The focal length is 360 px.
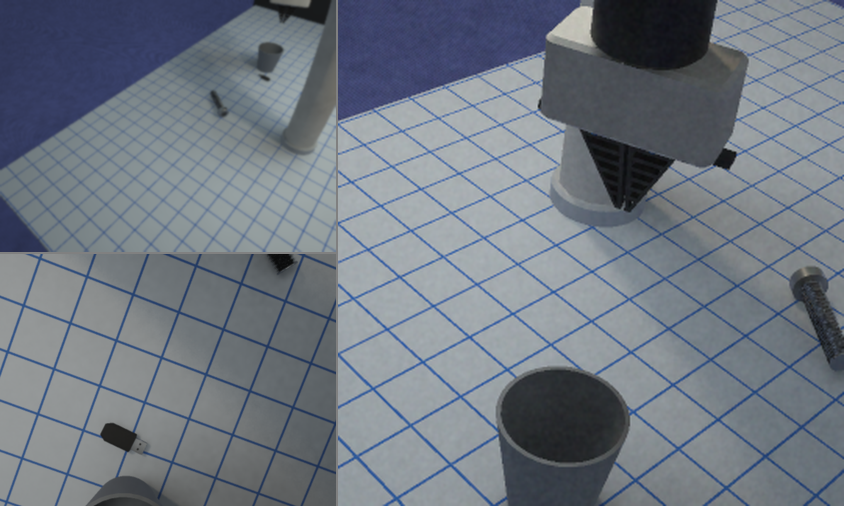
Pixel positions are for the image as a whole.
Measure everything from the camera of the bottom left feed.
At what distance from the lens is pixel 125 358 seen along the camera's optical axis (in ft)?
1.080

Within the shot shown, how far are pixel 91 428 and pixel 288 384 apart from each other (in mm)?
190

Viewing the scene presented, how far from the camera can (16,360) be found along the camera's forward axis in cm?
32.0

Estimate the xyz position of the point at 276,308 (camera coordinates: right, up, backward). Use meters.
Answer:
(0.100, 0.066, -0.340)

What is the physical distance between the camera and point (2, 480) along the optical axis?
0.323 m

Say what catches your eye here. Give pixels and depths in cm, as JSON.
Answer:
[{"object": "USB stick", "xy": [122, 438], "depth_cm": 32.3}]

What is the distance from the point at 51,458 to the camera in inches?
12.85

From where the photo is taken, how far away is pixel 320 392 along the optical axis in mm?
348

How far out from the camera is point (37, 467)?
0.326m

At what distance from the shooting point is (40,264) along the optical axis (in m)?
0.319

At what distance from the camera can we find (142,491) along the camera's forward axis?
0.275 m

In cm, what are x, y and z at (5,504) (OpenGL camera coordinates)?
(-15.3, -11.7, -32.4)
